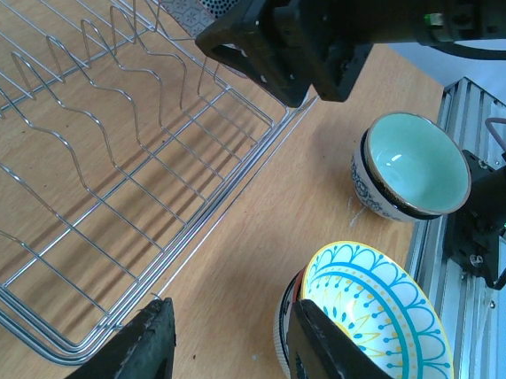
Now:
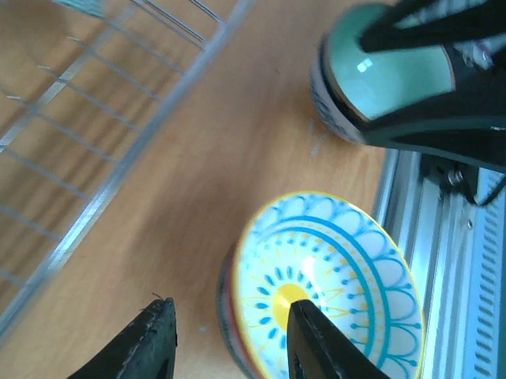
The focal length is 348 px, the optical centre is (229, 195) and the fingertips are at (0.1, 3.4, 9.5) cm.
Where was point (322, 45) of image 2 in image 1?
[363, 135]
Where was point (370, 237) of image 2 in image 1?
[404, 288]
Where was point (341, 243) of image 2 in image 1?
[379, 291]
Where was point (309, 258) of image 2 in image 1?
[351, 302]
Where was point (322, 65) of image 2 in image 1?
[363, 151]
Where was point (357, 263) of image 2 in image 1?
[392, 310]
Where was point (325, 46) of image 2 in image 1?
[366, 137]
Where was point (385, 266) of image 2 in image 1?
[416, 314]
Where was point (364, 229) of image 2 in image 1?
[399, 281]
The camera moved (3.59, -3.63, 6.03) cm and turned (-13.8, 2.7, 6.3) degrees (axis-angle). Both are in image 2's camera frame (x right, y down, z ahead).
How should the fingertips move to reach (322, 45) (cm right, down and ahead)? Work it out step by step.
In image 1: (363, 135)
Lens distortion: small
Without the rotation = (363, 135) rotated by (13.8, -2.7, -6.3) degrees = (342, 30)
Parallax in x = 342 - 322 = 20 px
Pixels from centre = 342 - 229 = 113 px
Depth = (focal length * move right - pixels from centre * move ahead) / parallax = (348 * 3.59 - 113 * 6.03) / 20 = (1249.32 - 681.39) / 20 = 567.93 / 20 = 28.4 cm
Right of the camera ~ 7.6 cm
Down from the camera ~ -12.4 cm
Offset = (right, down, depth) - fingertips = (7.6, -12.4, 28.4) - (0.1, 3.4, 9.5) = (7.5, -15.8, 18.9) cm
Between the fingers? no
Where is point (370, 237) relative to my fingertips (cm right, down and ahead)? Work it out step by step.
In image 1: (404, 288)
Lens distortion: small
Without the rotation = (404, 288) rotated by (13.8, -2.7, -6.3) degrees = (384, 183)
Parallax in y = 183 - 237 = -54 px
Pixels from centre = 183 - 195 = -12 px
Depth = (focal length * move down - pixels from centre * move ahead) / parallax = (348 * (-3.63) - (-12) * 6.03) / (-54) = (-1263.24 - (-72.36)) / (-54) = -1190.88 / (-54) = 22.1 cm
Right of the camera = (x - centre x) * depth / focal length = (370 - 229) * 22.1 / 348 = 9.0 cm
Down from the camera = (y - centre y) * depth / focal length = (237 - 195) * 22.1 / 348 = 2.7 cm
Offset = (right, down, depth) - fingertips = (9.0, 2.7, 22.1) - (0.1, 3.4, 9.5) = (8.9, -0.7, 12.6) cm
Between the fingers? no
